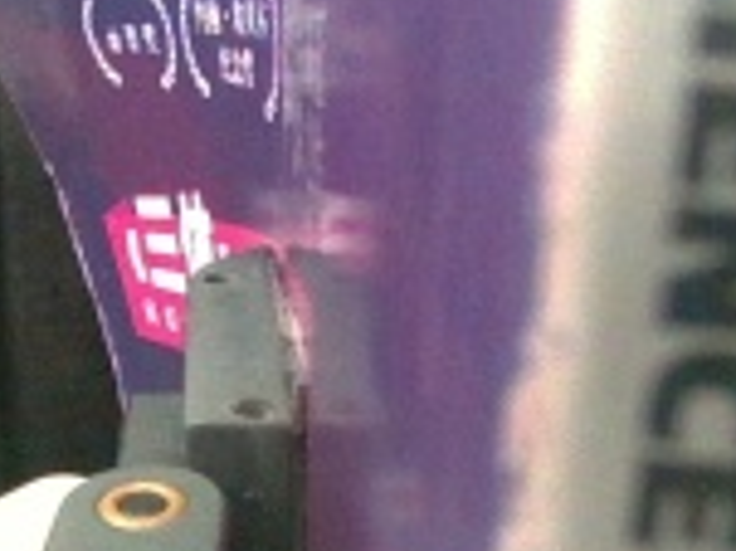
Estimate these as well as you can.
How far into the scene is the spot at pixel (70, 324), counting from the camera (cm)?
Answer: Approx. 168.9 centimeters
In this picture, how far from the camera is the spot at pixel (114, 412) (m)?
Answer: Approx. 1.766 meters
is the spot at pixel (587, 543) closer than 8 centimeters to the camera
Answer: Yep
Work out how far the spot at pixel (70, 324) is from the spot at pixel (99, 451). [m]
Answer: Approx. 0.233 meters
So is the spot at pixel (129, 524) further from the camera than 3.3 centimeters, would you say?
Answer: Yep
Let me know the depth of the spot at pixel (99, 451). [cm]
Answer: Approx. 176.4 centimeters
